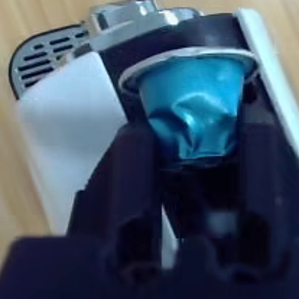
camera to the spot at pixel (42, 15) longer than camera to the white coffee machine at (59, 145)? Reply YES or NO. YES.
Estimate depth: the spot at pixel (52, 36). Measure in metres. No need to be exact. Around 0.32 m.
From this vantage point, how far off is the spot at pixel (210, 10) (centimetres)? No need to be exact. Looks like 38 cm.
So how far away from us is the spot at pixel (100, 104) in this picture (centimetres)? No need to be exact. It's about 13 cm away.
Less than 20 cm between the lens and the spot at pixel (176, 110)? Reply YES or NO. YES.
